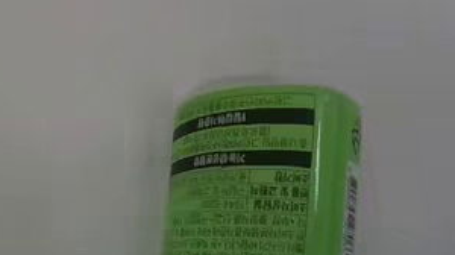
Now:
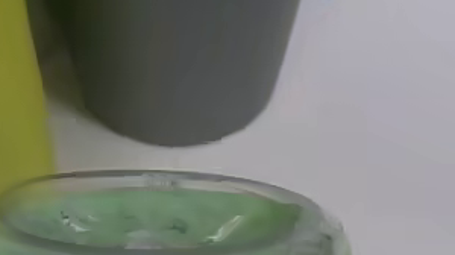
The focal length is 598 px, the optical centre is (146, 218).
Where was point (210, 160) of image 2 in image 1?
out of view
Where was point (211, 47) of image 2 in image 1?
out of view
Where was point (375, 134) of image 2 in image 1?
out of view
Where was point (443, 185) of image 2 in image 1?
out of view
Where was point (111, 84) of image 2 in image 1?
out of view
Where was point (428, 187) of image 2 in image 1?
out of view
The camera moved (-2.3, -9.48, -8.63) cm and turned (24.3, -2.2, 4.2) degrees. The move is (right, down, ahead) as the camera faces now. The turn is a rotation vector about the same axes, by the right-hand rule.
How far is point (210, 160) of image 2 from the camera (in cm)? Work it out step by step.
Same point in image 1: out of view, so can't triangulate
Estimated depth ≈ 44.6 cm
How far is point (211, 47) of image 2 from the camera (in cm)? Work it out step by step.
Same point in image 1: out of view, so can't triangulate
Estimated depth ≈ 35.4 cm
